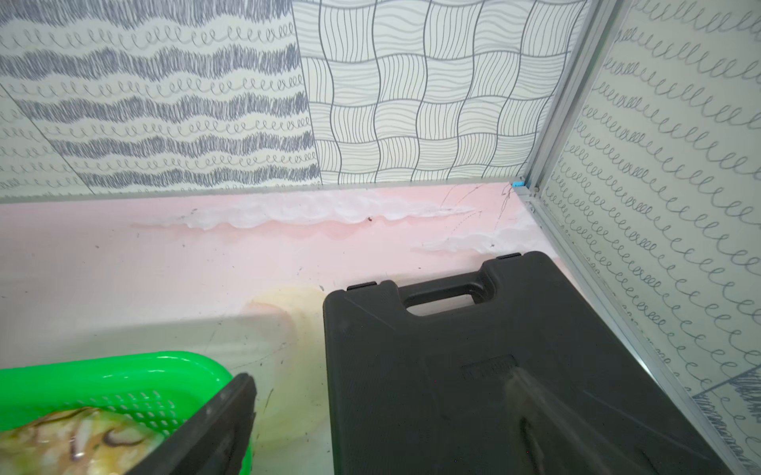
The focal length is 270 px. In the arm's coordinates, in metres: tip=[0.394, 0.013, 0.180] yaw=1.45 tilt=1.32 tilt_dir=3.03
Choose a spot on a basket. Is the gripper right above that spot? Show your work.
Basket: at (157, 388)
Spot straight below the gripper: (378, 454)
Gap right in the image ≈ -0.143 m
Gap up in the image ≈ 0.028 m
Image right, in the arm's axes = (cos(yaw), sin(yaw)) = (cos(1.45), sin(1.45)) = (0.121, 0.993)
Image up, in the arm's axes = (-sin(yaw), cos(yaw)) = (-0.993, 0.121)
Move = gap right × image right + gap up × image up = -0.143 × (0.121, 0.993) + 0.028 × (-0.993, 0.121) = (-0.045, -0.139) m
Goal = tip + move = (0.394, 0.013) + (-0.045, -0.139) = (0.349, -0.126) m
Length of the move = √((-0.045)² + (-0.139)²) = 0.146 m
Lined up (within 0.02 m)? 0.146 ≥ 0.02, so no
